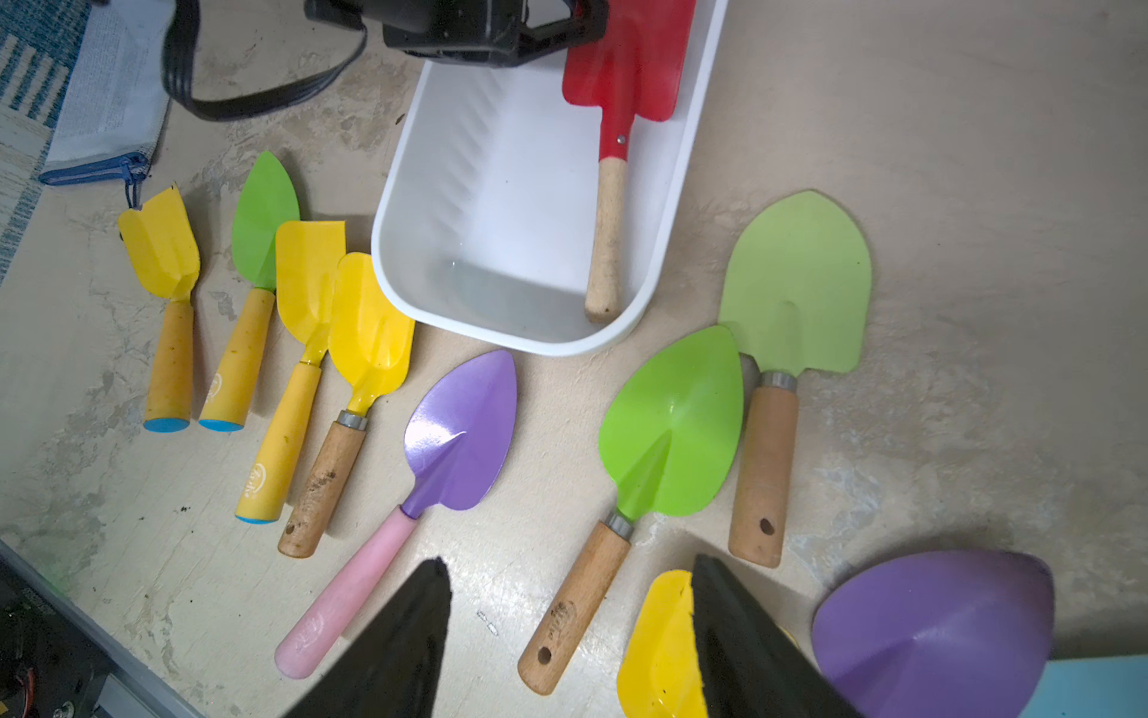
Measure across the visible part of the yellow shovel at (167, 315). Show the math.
True span ≈ 20.1 cm
Edge pixels: (153, 197), (182, 428)
Apparent span = √((182 − 153)² + (428 − 197)²) = 233 px
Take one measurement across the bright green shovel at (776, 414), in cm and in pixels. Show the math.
True span ≈ 19.7 cm
Edge pixels: (752, 561), (813, 191)
Apparent span = √((813 − 752)² + (561 − 191)²) = 375 px
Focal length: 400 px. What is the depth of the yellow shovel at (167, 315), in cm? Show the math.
Depth = focal length × true span / apparent span = 400 × 20.1 / 233 = 34.5 cm
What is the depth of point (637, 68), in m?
0.25
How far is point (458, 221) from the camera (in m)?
0.29
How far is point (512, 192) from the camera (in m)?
0.29
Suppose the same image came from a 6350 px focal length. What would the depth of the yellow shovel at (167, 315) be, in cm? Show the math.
Depth = focal length × true span / apparent span = 6350 × 20.1 / 233 = 547.8 cm
